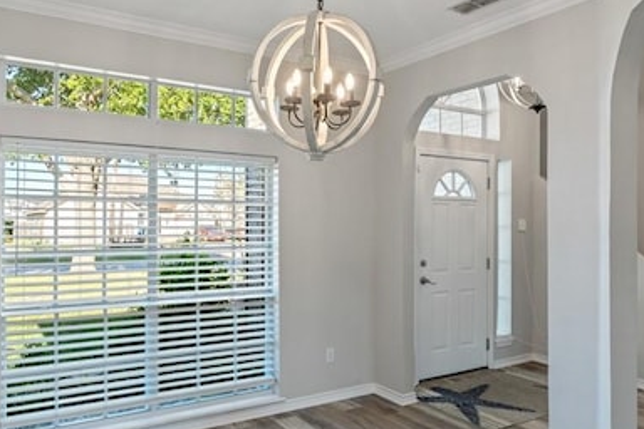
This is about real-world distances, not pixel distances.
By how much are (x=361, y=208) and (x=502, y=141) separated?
1.92m

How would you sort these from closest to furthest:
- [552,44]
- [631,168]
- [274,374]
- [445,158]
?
[631,168] < [552,44] < [274,374] < [445,158]

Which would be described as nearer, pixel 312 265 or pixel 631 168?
pixel 631 168

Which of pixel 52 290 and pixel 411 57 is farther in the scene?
pixel 411 57

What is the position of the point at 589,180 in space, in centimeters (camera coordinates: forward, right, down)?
(297, 151, -19)

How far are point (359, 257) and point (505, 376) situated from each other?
197 centimetres

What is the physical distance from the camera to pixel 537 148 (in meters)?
5.75

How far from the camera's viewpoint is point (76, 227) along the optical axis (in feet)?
10.6

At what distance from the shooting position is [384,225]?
4.48 m

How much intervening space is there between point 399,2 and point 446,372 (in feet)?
11.1

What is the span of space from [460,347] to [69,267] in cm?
364

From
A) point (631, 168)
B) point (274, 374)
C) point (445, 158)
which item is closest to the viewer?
point (631, 168)

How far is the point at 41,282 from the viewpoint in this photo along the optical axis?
3.17 m

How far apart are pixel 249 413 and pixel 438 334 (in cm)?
202

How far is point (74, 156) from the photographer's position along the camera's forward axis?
3.30m

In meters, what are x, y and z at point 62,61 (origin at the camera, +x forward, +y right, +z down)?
(3.30, -1.65, -0.97)

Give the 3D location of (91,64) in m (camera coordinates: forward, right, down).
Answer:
(3.39, -1.51, -0.97)

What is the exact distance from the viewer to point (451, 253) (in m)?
5.06

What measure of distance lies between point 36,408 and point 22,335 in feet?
1.53

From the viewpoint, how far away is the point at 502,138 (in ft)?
17.8

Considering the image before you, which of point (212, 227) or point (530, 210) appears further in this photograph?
point (530, 210)

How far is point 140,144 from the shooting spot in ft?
11.5

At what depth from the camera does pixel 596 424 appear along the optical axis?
9.40 ft
